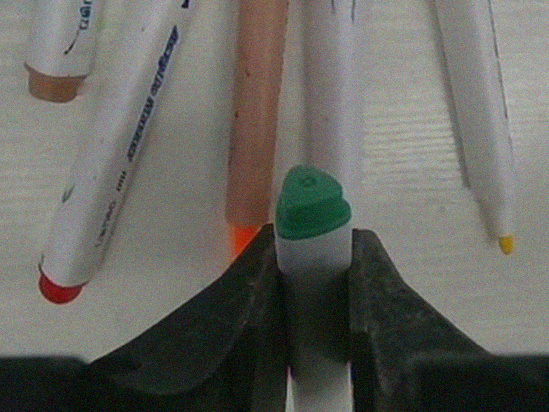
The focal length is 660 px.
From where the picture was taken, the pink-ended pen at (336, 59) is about 152 millimeters away.
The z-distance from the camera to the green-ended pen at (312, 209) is 118 millimeters.
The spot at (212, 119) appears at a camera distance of 158 millimeters.
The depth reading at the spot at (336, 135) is 160 millimeters.
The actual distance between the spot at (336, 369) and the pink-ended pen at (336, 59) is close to 70 millimeters.
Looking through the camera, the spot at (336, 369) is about 138 millimeters away.
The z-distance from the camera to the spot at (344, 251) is 123 millimeters.
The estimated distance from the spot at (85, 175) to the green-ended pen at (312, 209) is 63 millimeters.
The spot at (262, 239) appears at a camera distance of 135 millimeters.
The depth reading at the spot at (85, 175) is 155 millimeters.
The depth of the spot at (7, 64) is 147 millimeters.
